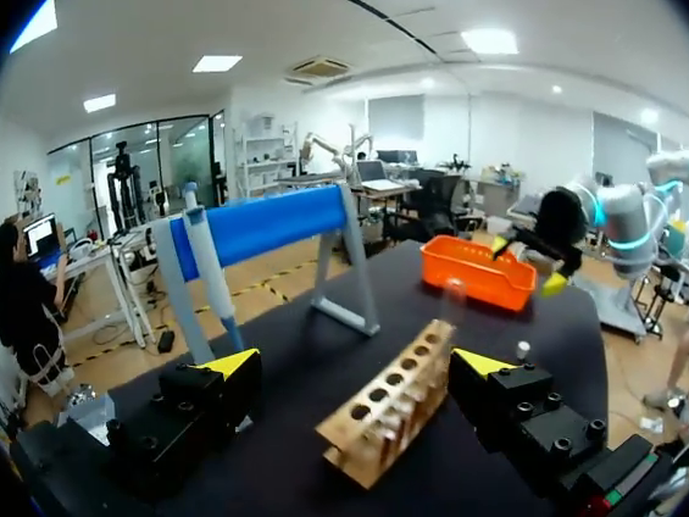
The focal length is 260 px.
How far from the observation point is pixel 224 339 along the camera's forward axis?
449mm

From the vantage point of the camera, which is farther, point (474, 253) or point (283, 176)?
point (283, 176)

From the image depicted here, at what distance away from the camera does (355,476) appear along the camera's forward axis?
210 mm

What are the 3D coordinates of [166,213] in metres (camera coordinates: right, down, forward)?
(-1.037, -0.258, 1.234)

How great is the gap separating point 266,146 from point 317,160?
1.242 m

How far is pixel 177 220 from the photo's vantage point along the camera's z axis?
232 millimetres

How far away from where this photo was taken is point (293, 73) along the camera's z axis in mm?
3585

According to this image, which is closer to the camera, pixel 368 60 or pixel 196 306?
pixel 196 306

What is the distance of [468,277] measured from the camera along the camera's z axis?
54.6 cm

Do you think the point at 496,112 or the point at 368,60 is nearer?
the point at 368,60

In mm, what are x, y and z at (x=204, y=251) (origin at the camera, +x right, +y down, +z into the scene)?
(-139, -7, 231)

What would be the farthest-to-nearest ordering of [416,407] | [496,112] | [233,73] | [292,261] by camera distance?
1. [496,112]
2. [233,73]
3. [292,261]
4. [416,407]

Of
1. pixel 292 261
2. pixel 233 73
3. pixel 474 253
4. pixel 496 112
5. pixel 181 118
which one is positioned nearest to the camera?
pixel 474 253

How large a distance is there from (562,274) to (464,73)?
171.34 inches

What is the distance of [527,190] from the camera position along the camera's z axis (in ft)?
12.917

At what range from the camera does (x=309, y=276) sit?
7.770ft

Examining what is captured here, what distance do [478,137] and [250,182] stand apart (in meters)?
4.480

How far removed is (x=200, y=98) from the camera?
3942mm

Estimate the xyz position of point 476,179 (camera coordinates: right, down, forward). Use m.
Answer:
(2.002, -1.209, 3.470)

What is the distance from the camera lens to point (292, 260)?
269.7 centimetres

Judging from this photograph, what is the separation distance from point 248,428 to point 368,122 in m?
6.764

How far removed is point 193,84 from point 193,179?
7.326ft

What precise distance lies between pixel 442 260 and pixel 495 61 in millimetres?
3771
